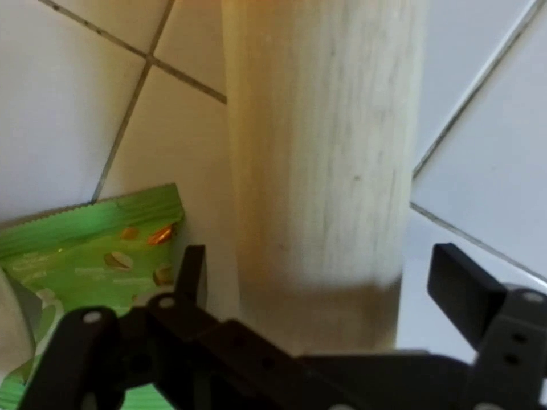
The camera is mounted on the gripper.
In this image, the depth of the green packet at pixel [102, 251] is roughly 7 inches.
When the spot at pixel [518, 294] and the spot at pixel [117, 217] are compared by distance to the camera, the closer is the spot at pixel [518, 294].
The spot at pixel [117, 217] and the spot at pixel [518, 294] sit about 6 inches from each other.
The range from the camera to the spot at pixel [257, 154] is 5 inches.
Measured in 3D, the distance from the green packet at pixel [102, 251] to the spot at pixel [212, 208] is 2 inches.
The camera sees the spot at pixel [212, 208] at a depth of 7 inches.
Depth-wise, of the spot at pixel [124, 86] and the spot at pixel [203, 302], the nearer is the spot at pixel [203, 302].
Seen from the camera, the spot at pixel [257, 189] lies at a depth of 5 inches.
